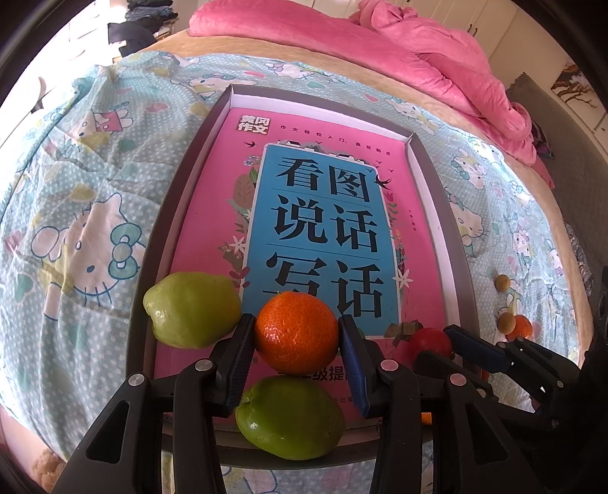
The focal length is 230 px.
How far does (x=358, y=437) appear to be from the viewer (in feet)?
0.351

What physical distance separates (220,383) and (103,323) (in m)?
0.104

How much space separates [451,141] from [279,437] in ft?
1.684

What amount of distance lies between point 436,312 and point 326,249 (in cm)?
10.7

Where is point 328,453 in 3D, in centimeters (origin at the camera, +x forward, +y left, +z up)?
(9.1, -1.5, -10.1)

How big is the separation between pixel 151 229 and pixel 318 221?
123mm

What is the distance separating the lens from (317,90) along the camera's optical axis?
281 mm

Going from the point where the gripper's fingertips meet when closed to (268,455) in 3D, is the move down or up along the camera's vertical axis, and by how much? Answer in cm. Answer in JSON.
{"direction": "down", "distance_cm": 6.2}

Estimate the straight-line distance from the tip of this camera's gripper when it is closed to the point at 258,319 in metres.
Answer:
0.031

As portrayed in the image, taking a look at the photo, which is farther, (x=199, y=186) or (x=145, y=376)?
(x=199, y=186)

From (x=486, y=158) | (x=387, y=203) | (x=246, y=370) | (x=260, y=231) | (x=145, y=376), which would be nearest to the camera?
(x=145, y=376)

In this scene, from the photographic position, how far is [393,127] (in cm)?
23.3

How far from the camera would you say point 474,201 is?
0.275m

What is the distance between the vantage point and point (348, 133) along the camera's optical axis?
23.2 cm

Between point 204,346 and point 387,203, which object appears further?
point 387,203

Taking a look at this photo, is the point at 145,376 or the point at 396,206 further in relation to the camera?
the point at 396,206

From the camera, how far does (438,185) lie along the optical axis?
19.9 centimetres

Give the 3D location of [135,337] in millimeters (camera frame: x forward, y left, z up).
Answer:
(91, 81, -38)

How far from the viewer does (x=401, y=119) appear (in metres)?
0.323

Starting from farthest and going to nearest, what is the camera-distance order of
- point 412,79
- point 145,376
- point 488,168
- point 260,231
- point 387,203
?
1. point 412,79
2. point 488,168
3. point 387,203
4. point 260,231
5. point 145,376

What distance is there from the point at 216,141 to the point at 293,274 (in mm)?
141

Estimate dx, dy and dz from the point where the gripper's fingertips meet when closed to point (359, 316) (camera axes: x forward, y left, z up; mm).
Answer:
(20, -40, -3)

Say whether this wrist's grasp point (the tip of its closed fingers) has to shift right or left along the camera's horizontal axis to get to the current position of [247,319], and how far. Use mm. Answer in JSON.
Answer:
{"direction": "left", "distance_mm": 24}

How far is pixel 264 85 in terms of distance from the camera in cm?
25.3

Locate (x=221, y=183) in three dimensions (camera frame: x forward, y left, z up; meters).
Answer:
(0.167, 0.060, 0.059)

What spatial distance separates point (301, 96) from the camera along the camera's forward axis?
0.689ft

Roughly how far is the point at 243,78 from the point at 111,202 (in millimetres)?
256
